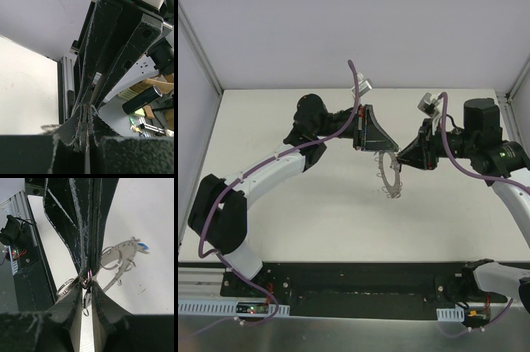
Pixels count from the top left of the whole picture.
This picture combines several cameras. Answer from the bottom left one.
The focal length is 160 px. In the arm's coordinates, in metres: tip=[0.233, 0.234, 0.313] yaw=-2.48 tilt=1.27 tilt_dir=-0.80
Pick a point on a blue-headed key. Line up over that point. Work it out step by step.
Blue-headed key: pixel (142, 246)
Going straight down, the gripper lands at: (86, 285)
Error right in the picture ~ 0.066 m
Error up in the picture ~ 0.183 m
Picture right, in the arm's axes = (cos(yaw), sin(yaw)) = (cos(-2.48), sin(-2.48)) = (-0.789, -0.614)
Picture up, in the arm's axes = (-sin(yaw), cos(yaw)) = (0.614, -0.789)
Move = error right * picture right + error up * picture up = 0.066 * (-0.789, -0.614) + 0.183 * (0.614, -0.789) = (0.060, -0.185) m
Target = tip + move = (0.233, 0.234) + (0.060, -0.185) = (0.293, 0.049) m
Distance to move = sqrt(0.060**2 + (-0.185)**2) = 0.194 m
Lined up before the move (within 0.02 m)? 0.194 >= 0.02, so no
